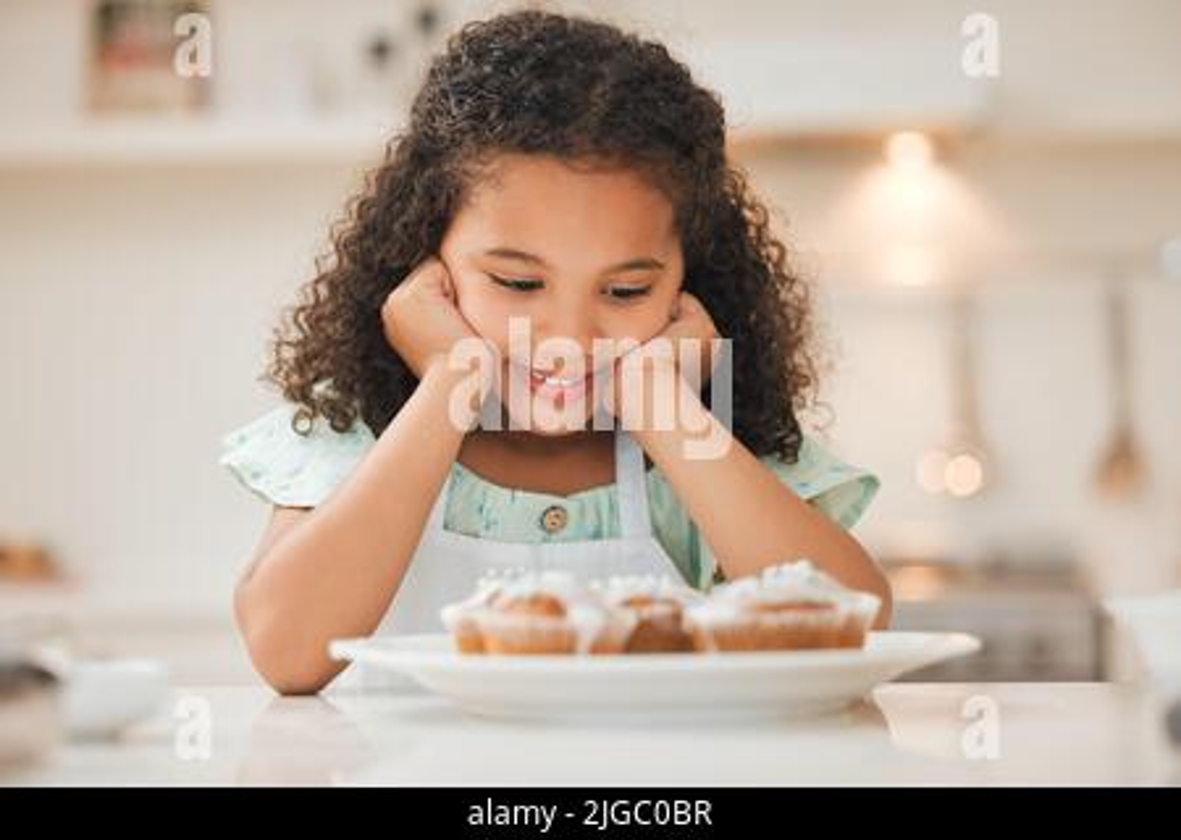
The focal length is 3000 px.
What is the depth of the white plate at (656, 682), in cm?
104.3
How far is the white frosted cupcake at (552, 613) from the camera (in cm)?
108.0
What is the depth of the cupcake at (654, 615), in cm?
109.5
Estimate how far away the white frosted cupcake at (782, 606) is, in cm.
108.4
